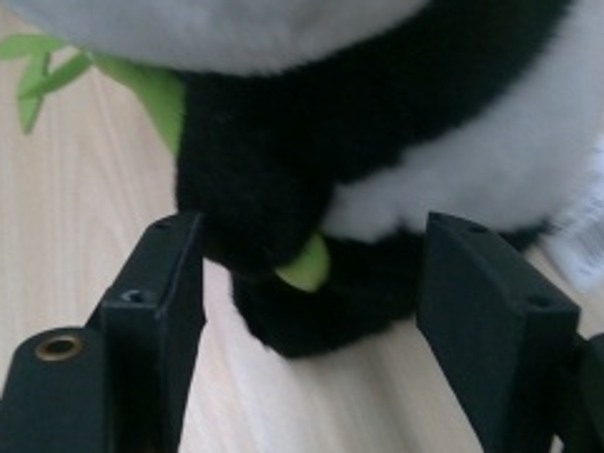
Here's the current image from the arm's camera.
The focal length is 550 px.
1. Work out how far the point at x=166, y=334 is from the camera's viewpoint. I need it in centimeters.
approx. 7.1cm
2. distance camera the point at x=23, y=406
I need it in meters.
approx. 0.056m
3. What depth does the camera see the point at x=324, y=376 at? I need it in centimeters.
approx. 17.6cm
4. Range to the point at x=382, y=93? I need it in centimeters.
approx. 10.3cm
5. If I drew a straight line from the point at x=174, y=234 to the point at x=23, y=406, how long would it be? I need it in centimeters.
approx. 3.9cm
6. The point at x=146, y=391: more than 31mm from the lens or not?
yes
